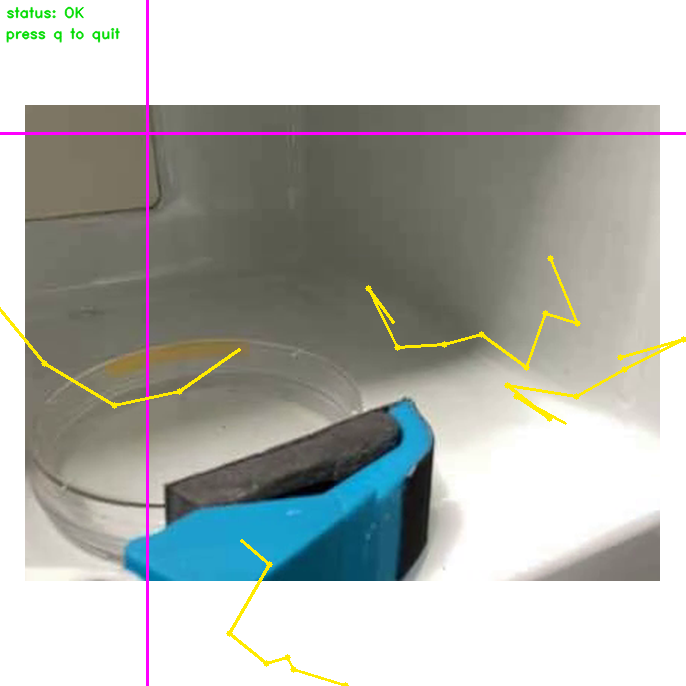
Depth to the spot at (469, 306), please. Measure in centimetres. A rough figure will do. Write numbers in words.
Twenty-seven centimetres
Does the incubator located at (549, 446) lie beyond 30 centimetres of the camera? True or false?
False
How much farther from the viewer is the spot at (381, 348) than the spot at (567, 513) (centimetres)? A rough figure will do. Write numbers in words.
Ten centimetres
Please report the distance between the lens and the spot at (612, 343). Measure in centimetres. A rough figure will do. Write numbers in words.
Twenty-one centimetres
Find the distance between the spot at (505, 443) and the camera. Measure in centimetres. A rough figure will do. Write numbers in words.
Twenty-one centimetres
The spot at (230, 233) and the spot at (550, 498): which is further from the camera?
The spot at (230, 233)
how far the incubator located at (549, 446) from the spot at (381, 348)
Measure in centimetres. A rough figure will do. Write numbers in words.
Nine centimetres
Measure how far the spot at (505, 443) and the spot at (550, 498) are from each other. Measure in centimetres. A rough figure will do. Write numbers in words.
Three centimetres
